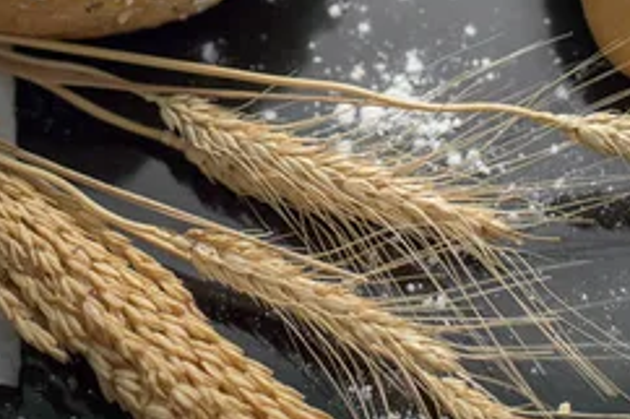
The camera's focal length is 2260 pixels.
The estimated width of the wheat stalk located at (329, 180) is 0.6 inches.
